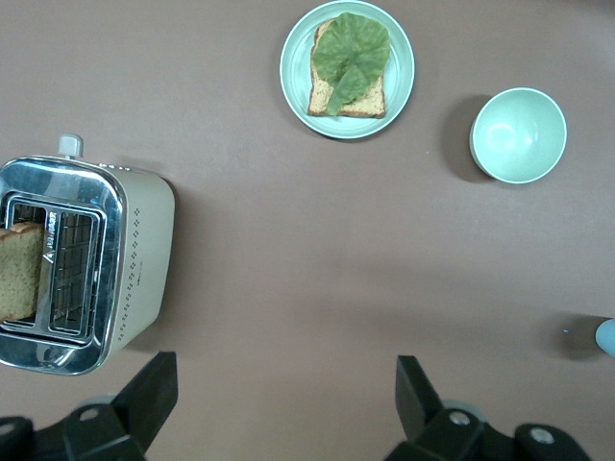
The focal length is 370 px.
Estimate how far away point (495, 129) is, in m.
0.570
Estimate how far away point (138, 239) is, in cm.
46.3
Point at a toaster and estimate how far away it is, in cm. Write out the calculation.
Position in the image: (106, 215)
Endpoints: (87, 162), (87, 372)
Size in pixels = 372 - 162 = 210 px
Physical size ~ 24.8 cm
Distance from the camera = focal length * physical size / size in pixels = 370 * 24.8 / 210 = 43.7 cm
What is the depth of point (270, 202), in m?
0.591
